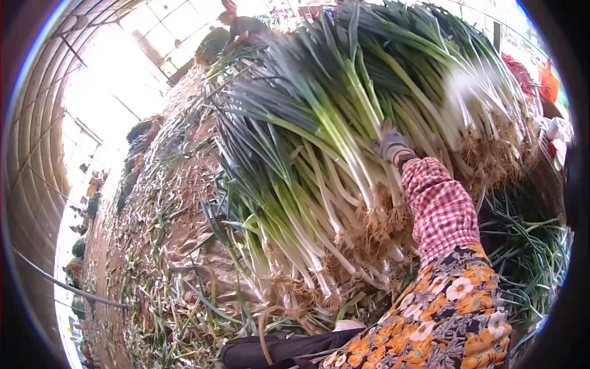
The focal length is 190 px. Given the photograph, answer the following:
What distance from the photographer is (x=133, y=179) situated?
2.008 metres

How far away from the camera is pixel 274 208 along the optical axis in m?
0.684

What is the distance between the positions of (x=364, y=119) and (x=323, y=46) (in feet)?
1.114

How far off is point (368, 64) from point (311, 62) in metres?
0.226

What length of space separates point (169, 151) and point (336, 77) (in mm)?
2112

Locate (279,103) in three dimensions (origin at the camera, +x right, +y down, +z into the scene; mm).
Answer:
(-47, -304, 673)

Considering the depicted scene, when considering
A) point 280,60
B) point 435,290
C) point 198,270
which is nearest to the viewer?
point 435,290

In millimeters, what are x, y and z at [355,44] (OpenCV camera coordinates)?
(223, -489, 501)

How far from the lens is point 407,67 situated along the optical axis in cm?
47.4

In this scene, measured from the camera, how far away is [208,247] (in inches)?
40.84

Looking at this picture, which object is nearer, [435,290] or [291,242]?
[435,290]

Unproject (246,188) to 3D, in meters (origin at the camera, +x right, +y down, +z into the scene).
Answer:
(-0.177, 0.018, 0.710)

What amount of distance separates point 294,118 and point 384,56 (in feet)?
1.314

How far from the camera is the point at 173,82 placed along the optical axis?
4451mm

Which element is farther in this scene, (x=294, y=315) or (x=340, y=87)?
(x=294, y=315)

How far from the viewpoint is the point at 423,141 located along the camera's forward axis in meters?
0.453

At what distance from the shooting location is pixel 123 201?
1.879 meters

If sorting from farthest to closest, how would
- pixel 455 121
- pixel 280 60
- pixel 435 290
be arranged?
1. pixel 280 60
2. pixel 455 121
3. pixel 435 290

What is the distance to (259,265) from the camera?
81.1cm

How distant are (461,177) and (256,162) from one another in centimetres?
75.7

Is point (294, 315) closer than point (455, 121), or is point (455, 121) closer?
point (455, 121)

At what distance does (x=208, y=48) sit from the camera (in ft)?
10.888

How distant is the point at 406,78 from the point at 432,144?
232 millimetres
